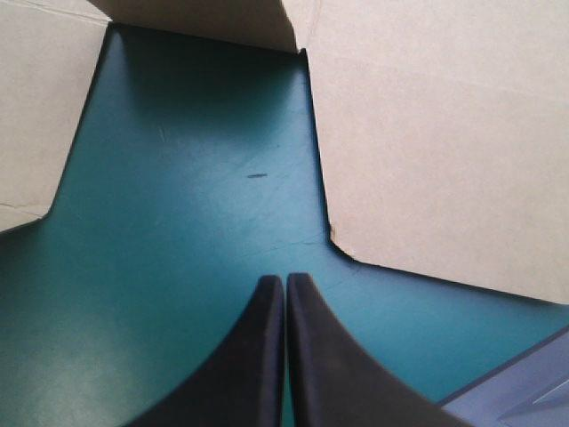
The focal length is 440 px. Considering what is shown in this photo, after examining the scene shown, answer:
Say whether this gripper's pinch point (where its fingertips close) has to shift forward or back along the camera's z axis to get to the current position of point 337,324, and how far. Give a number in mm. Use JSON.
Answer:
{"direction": "back", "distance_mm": 30}

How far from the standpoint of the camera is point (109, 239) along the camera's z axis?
0.21 m

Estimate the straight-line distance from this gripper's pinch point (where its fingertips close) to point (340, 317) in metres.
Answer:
0.09

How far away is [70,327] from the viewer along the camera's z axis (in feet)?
0.65

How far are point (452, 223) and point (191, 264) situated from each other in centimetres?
12.6

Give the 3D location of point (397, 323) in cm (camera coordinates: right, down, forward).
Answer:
(5.3, 6.0, 20.2)

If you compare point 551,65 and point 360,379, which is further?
point 551,65

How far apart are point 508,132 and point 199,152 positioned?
156mm

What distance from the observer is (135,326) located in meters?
0.20

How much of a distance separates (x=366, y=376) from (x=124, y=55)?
20.8 centimetres

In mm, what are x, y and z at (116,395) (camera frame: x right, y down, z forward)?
(-71, 88, 192)

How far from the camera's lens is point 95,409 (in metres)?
0.19

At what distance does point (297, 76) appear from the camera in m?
0.23

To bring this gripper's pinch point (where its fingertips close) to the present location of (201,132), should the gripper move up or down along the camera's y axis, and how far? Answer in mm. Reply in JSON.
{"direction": "up", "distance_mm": 61}

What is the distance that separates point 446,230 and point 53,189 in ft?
0.62

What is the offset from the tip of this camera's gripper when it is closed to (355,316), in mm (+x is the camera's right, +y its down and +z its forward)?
(32, 26, 82)

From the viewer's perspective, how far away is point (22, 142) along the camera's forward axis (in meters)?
0.21

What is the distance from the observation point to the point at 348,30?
0.770ft

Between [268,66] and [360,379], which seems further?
[268,66]

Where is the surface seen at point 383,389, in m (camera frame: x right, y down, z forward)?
(0.015, 0.030, 0.067)

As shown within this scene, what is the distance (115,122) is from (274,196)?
0.09 meters

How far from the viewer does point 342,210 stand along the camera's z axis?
0.21 m

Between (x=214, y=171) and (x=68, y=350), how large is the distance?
102mm

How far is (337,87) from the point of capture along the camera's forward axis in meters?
0.23
